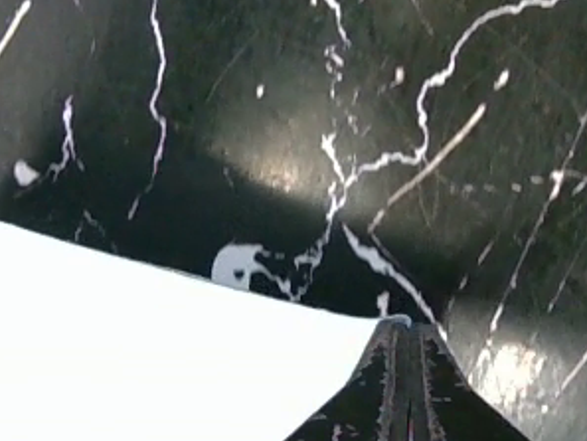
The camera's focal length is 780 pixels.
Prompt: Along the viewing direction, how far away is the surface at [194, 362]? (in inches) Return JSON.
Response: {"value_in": 6.6}

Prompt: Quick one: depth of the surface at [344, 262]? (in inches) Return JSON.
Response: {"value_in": 6.7}

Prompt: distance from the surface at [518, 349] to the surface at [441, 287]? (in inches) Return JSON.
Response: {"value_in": 0.8}

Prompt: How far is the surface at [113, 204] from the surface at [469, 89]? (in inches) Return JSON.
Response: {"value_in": 3.4}

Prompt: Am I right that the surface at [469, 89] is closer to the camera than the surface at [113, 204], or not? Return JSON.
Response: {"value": true}

